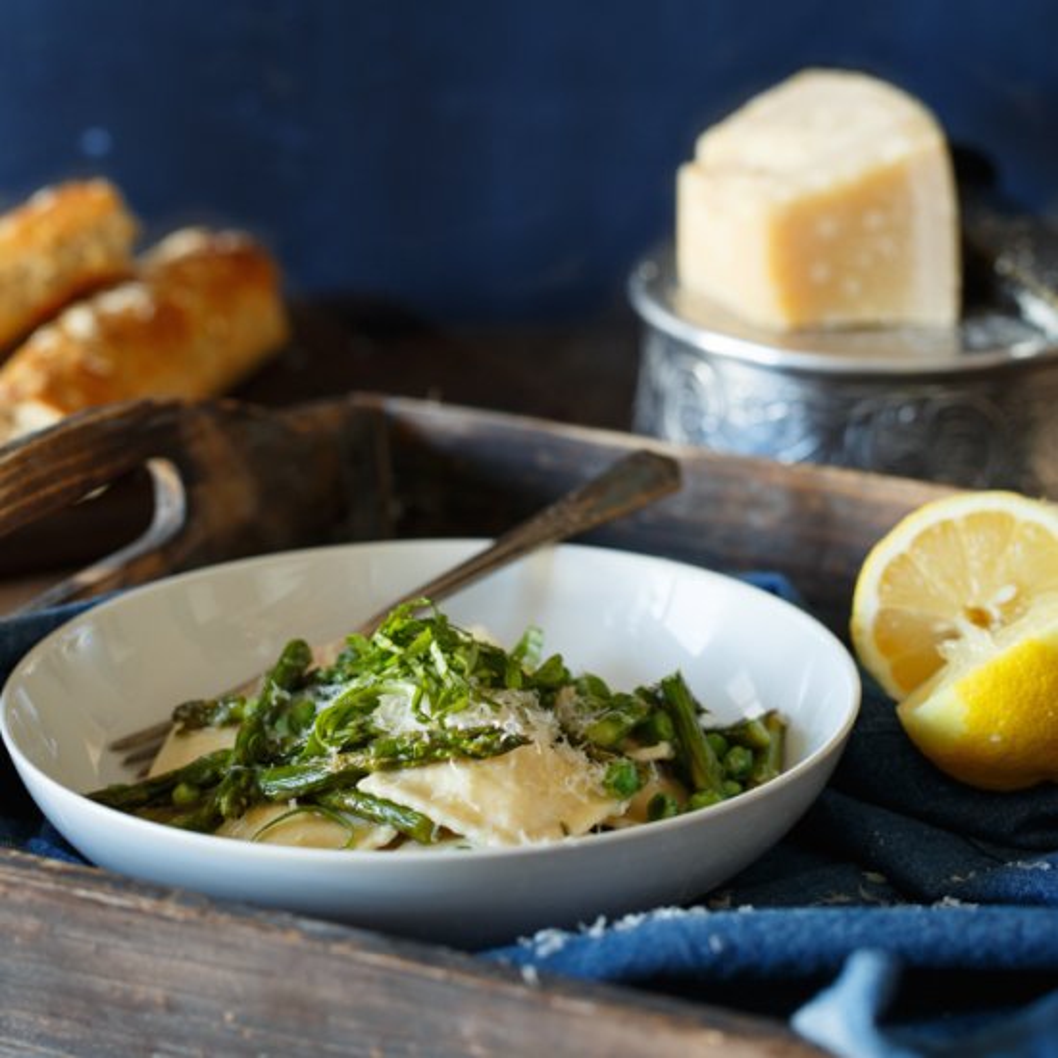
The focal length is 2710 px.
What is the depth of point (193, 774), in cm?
64.7
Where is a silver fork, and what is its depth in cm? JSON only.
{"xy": [503, 551], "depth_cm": 74.1}
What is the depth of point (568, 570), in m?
0.75
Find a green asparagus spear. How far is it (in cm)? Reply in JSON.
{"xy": [381, 760], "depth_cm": 62.1}
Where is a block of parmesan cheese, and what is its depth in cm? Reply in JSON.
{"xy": [824, 208], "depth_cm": 92.0}
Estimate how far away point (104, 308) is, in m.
1.04
